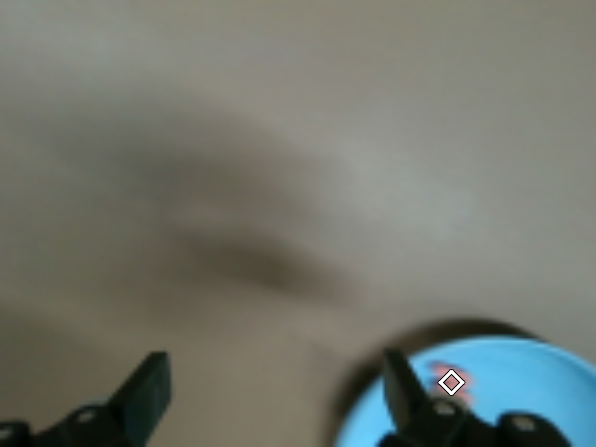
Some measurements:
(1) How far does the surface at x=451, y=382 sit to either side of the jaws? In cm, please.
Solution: 11.3 cm to the right, roughly.
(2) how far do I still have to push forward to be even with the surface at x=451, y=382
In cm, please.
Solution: About 6.9 cm.
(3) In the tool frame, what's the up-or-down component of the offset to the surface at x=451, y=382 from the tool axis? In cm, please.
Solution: 5.4 cm down in the tool frame.
